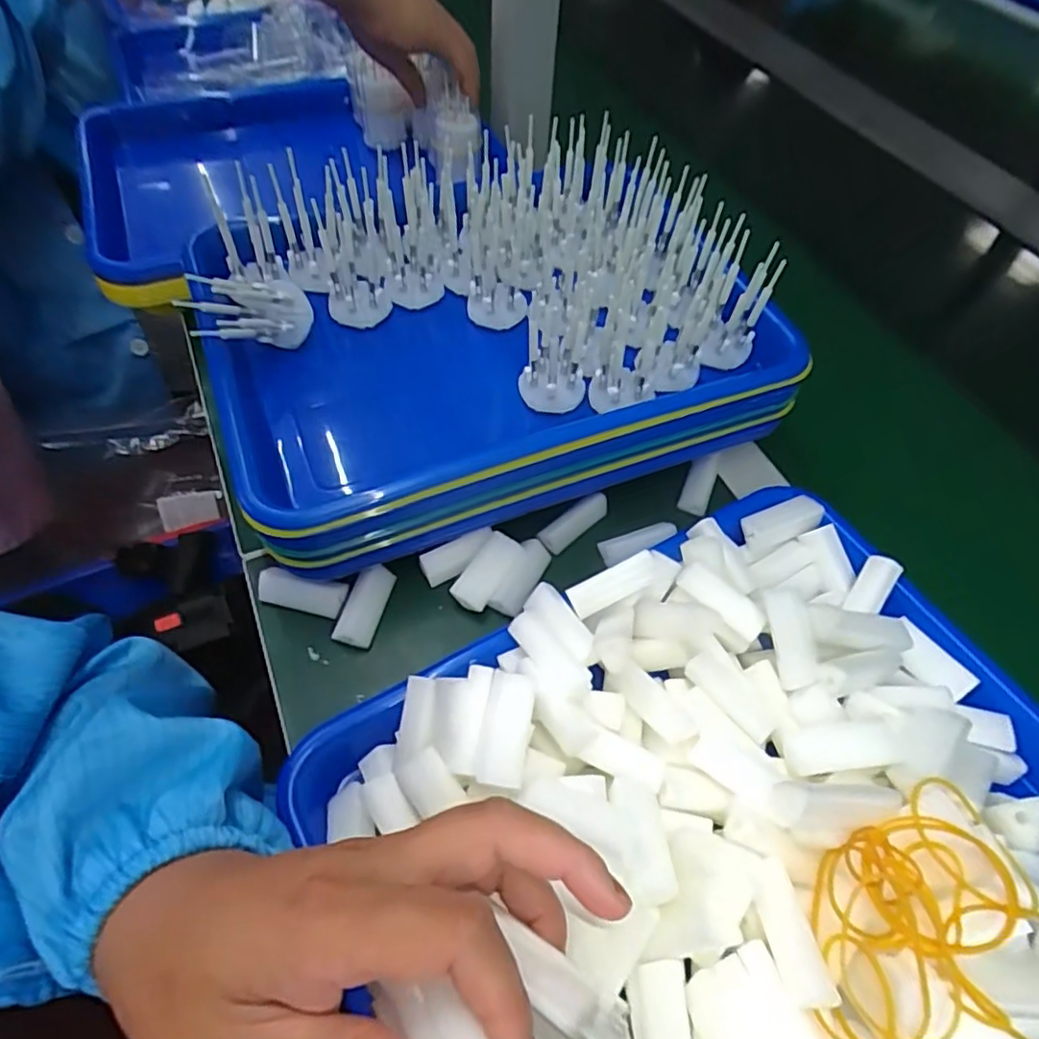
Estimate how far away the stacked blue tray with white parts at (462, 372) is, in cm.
38.9
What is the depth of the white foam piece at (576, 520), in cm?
38.4
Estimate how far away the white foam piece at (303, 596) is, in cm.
34.9
